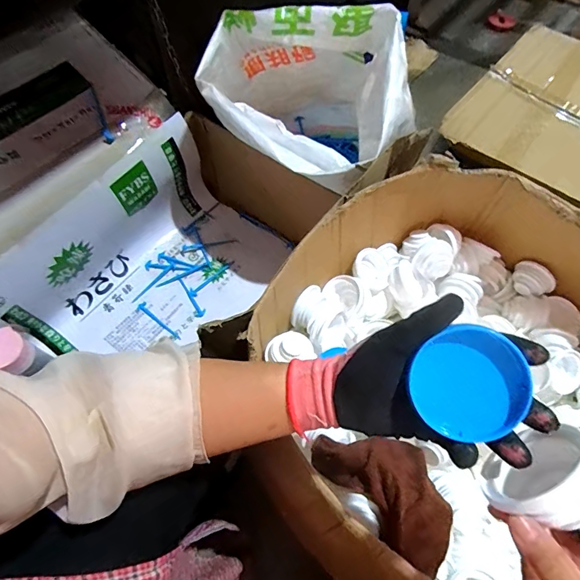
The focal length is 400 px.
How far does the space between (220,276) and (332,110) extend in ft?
1.63

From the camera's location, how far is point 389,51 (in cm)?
68.2

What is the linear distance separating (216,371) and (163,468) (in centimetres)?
8.8

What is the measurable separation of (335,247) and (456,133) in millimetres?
313

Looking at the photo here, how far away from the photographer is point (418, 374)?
290mm

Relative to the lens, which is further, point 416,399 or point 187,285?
point 187,285

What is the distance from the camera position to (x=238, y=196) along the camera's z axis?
1.04 metres

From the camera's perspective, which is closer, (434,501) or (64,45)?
(434,501)

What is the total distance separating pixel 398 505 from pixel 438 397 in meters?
0.24

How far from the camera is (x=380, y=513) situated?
1.553 feet

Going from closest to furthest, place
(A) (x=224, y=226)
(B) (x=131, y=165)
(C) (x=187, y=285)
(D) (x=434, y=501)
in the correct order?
1. (D) (x=434, y=501)
2. (B) (x=131, y=165)
3. (C) (x=187, y=285)
4. (A) (x=224, y=226)

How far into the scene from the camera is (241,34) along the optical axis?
0.79m

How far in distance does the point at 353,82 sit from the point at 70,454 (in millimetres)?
895

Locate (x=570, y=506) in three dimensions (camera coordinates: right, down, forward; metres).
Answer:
(0.167, 0.129, 0.238)

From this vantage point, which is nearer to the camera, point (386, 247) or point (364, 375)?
point (364, 375)

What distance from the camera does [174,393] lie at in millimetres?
322

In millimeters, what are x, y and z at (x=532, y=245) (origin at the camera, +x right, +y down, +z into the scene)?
(437, -79, 720)

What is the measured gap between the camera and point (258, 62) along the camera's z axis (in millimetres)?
871

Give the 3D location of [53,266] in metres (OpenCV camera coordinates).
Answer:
(-0.451, -0.045, 0.760)

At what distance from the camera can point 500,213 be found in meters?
0.69

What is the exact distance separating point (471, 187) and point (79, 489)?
2.160 feet

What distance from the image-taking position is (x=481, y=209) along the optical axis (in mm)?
703

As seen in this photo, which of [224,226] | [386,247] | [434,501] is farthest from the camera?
[224,226]
